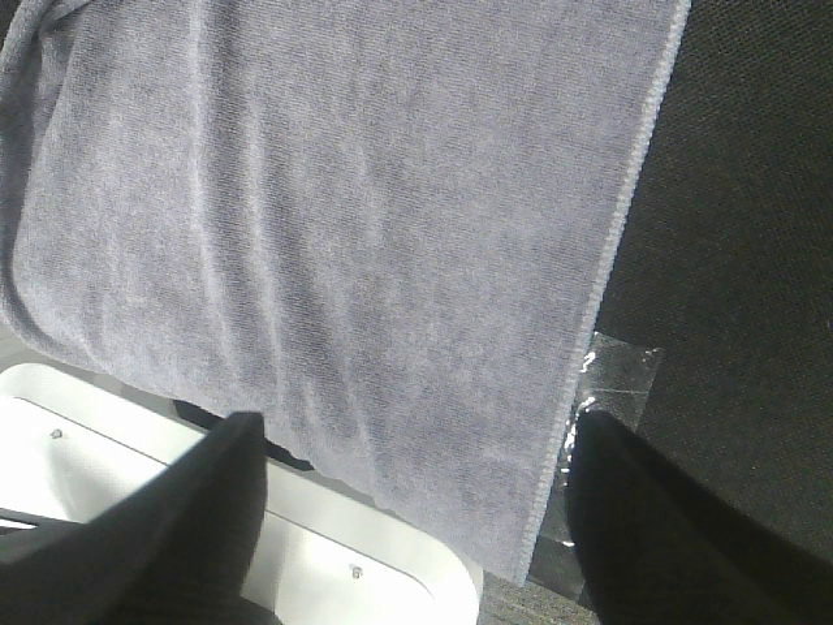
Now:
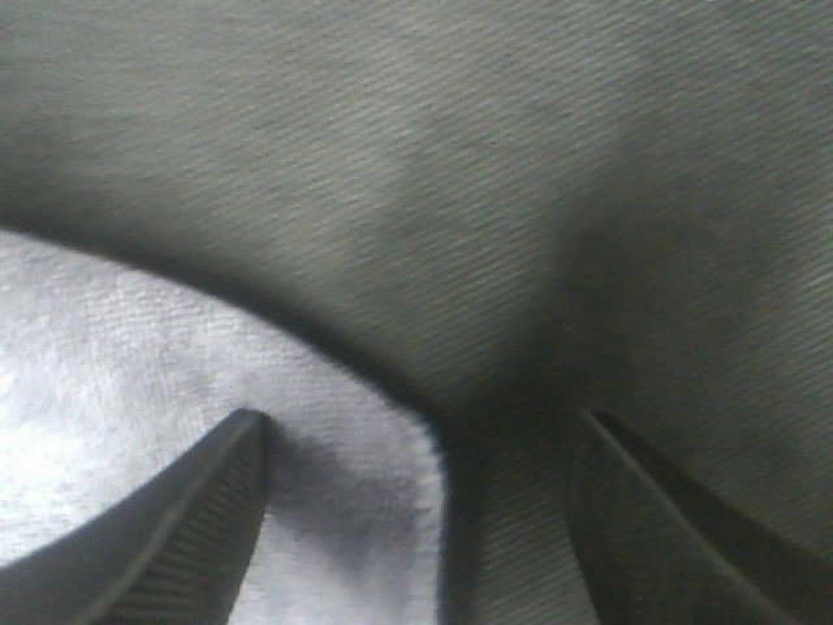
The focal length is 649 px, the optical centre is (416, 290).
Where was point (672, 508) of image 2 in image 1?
on the gripper
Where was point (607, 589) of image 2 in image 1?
on the gripper
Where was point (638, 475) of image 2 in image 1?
on the gripper
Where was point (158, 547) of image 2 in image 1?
on the gripper
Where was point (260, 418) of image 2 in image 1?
on the gripper
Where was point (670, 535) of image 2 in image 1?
on the gripper
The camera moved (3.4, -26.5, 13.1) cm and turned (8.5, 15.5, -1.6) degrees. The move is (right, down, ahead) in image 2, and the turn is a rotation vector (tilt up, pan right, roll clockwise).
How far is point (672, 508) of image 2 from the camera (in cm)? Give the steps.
Match in image 1: it moves with the camera, so can't triangulate
Depth ≈ 8.4 cm
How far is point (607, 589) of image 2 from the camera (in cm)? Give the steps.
Match in image 1: it moves with the camera, so can't triangulate
Depth ≈ 10.2 cm
